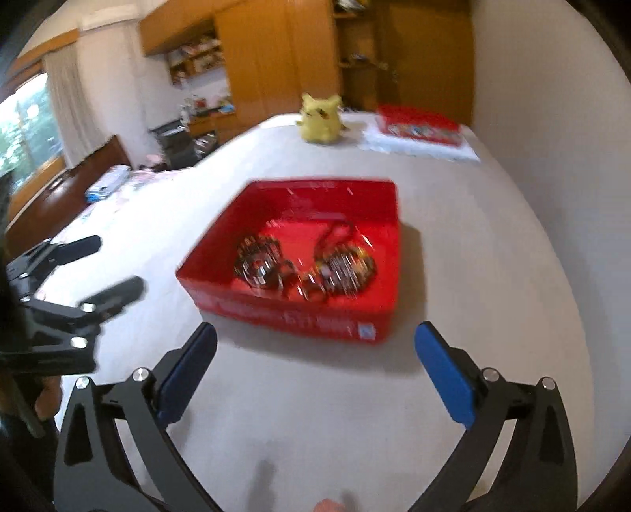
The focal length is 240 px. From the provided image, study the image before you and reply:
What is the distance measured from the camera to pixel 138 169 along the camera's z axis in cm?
214.3

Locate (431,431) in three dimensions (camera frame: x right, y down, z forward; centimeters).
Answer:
(10.4, 15.8, 16.0)

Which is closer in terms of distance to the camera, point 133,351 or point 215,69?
point 133,351

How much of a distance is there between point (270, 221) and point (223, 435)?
1.102ft

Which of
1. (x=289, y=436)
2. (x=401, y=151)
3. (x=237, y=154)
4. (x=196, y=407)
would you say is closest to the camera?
(x=289, y=436)

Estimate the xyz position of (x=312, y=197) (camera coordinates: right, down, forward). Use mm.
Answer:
(-7, -100, 388)

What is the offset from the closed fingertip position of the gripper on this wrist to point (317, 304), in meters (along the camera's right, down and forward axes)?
(0.000, 0.002, 0.071)

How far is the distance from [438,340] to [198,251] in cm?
29.4

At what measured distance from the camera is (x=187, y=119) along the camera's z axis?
7.854 ft

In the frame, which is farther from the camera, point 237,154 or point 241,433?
point 237,154

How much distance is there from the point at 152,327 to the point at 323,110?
25.97 inches

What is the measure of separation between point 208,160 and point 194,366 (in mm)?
815

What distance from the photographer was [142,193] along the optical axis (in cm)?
158.4

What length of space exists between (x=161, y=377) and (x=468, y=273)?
1.115ft

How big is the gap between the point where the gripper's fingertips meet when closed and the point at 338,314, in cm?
7.6

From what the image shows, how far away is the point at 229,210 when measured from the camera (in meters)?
0.35

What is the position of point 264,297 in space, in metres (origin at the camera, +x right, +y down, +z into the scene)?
(-0.047, 0.036, 0.214)

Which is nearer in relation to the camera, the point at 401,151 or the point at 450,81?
the point at 401,151

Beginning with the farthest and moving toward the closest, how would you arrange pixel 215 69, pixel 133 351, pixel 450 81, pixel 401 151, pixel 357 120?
pixel 215 69, pixel 450 81, pixel 357 120, pixel 401 151, pixel 133 351

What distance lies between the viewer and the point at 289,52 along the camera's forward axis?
1.53m

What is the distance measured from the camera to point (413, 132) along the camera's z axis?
0.59 metres

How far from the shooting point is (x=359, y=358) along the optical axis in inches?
8.94

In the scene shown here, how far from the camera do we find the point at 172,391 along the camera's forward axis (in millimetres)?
63

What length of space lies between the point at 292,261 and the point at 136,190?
2.11m

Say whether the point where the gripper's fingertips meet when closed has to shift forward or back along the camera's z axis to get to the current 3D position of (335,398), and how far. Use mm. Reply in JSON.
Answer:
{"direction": "forward", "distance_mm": 70}

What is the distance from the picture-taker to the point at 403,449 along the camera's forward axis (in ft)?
0.50

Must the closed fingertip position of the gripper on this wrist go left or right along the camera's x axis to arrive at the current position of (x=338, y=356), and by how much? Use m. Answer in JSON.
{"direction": "right", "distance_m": 0.022}
